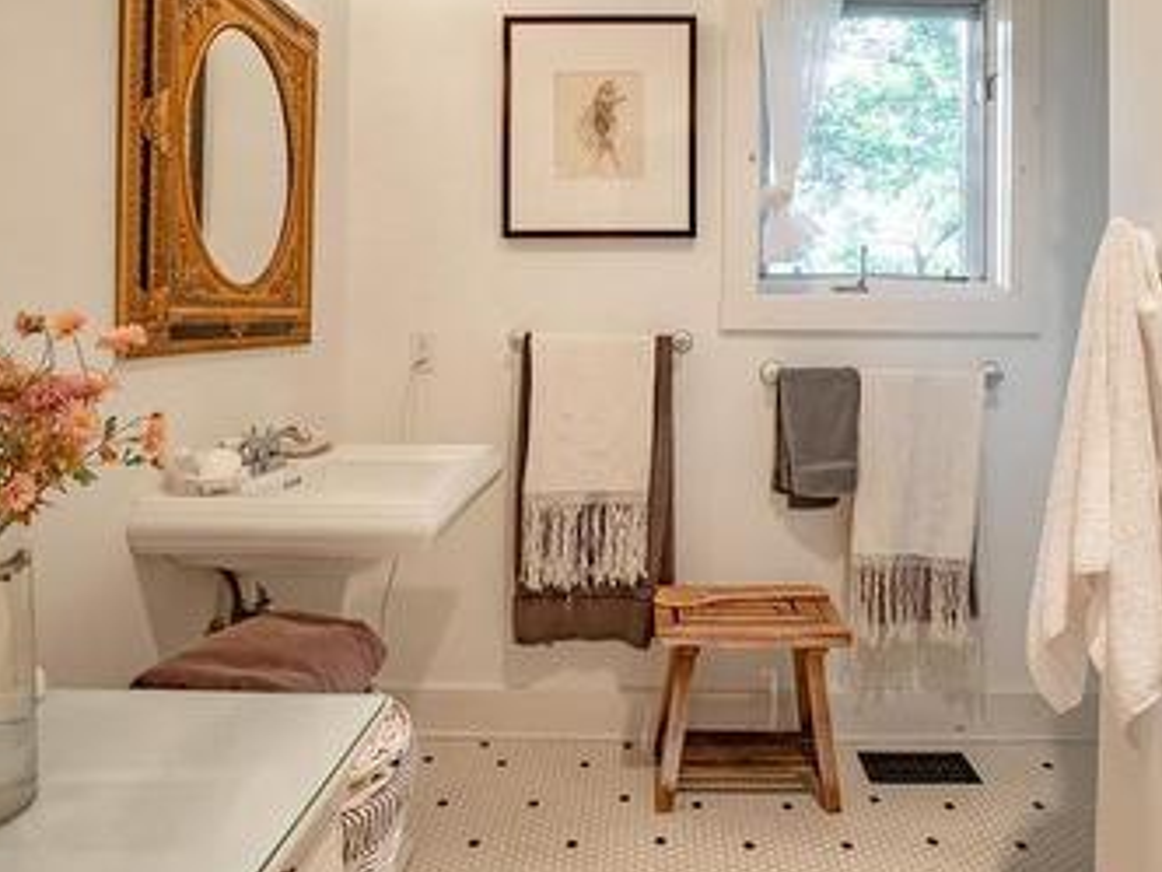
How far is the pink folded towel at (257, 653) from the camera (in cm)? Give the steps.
Opposite edges: (140, 672), (381, 670)
Physical span ≈ 36.8 cm
Span in pixels = √((381 − 140)² + (672 − 670)²) = 241 px
Focal length ≈ 700 px
Distance from the camera = focal length × physical span ÷ span in pixels = 700 × 36.8 ÷ 241 = 106.9 cm
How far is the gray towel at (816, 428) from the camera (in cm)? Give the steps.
Opposite edges: (818, 366), (816, 508)
Physical span ≈ 35.0 cm
Span in pixels = √((818 − 816)² + (508 − 366)²) = 142 px
Distance from the camera = focal length × physical span ÷ span in pixels = 700 × 35.0 ÷ 142 = 172.5 cm
